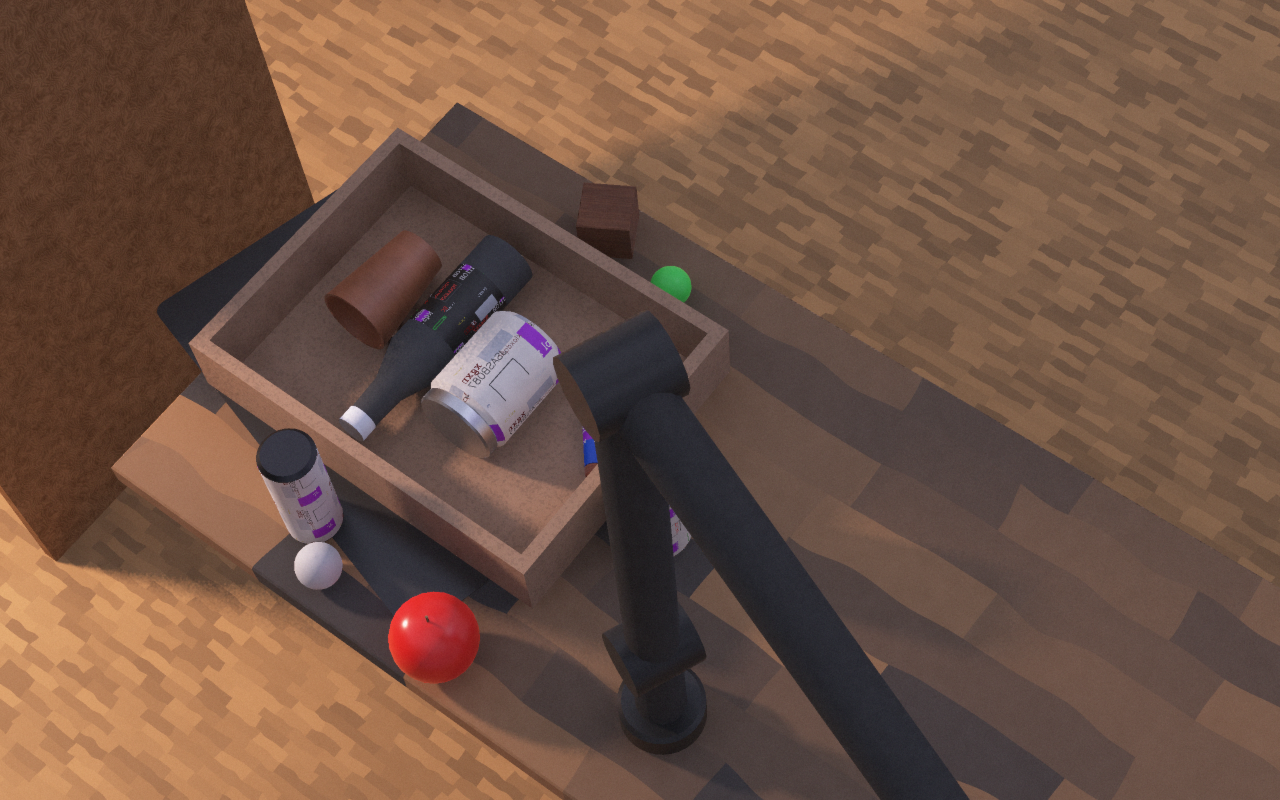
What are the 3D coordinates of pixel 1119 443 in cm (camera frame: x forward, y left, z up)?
(257.1, -59.9, -5.4)

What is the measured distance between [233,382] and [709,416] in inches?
17.46

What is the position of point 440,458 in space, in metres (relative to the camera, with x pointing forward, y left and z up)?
(1.913, 0.186, -0.054)

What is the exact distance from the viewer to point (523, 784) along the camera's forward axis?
7.876 feet

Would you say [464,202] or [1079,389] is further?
[1079,389]

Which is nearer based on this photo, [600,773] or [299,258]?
[600,773]

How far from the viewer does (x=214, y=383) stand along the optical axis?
1956 millimetres

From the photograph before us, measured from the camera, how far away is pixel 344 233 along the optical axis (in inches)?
79.02

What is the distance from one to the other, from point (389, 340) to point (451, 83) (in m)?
1.005

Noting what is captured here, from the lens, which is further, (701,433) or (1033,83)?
(1033,83)

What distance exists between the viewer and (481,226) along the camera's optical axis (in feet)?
6.654

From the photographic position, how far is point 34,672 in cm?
250.5

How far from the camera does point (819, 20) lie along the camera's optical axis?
2.921 meters

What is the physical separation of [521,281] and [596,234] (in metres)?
0.087

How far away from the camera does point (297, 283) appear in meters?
1.983

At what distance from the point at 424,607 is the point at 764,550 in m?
0.598

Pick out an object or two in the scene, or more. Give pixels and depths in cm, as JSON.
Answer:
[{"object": "ball", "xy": [318, 565], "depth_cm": 182.7}]

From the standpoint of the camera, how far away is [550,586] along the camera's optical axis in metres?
1.846
